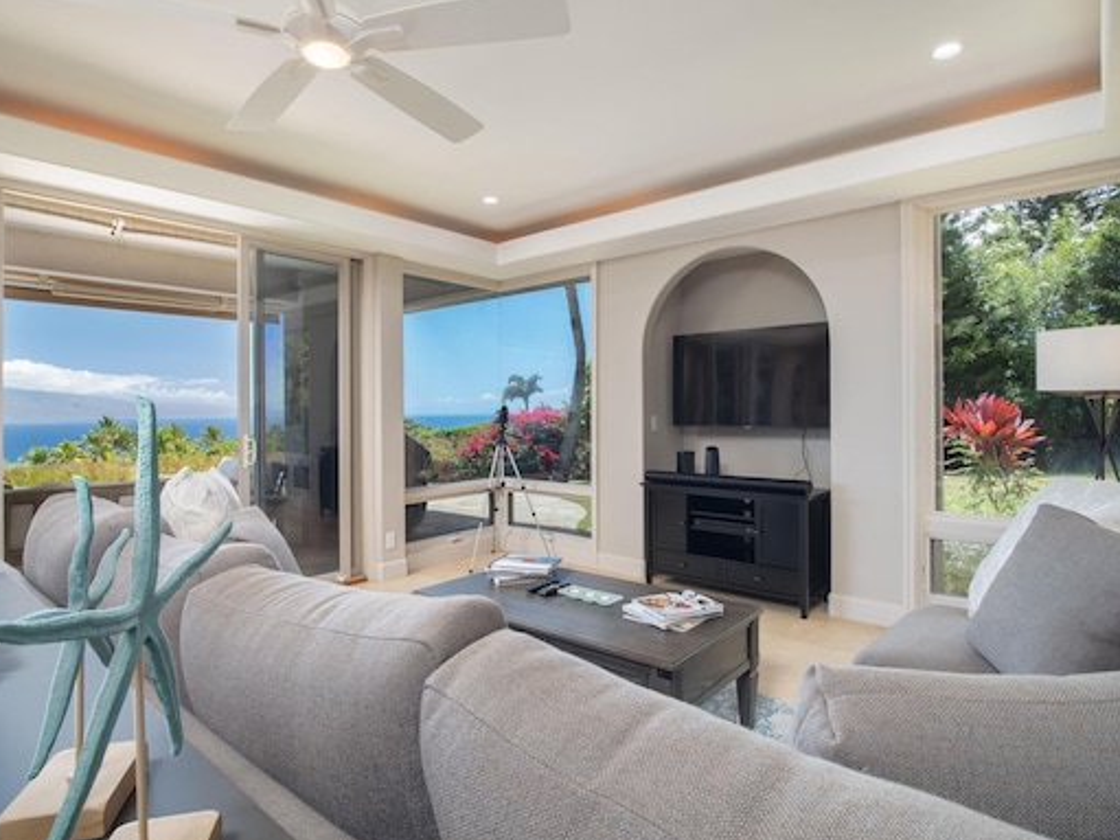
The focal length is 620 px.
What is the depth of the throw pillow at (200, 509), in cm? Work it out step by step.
Edges: (160, 504), (241, 504)
Physical span ≈ 31.2 cm
Span in the image = 241 - 160 = 81 px
Depth = focal length * physical span / span in the image = 620 * 31.2 / 81 = 238.8 cm
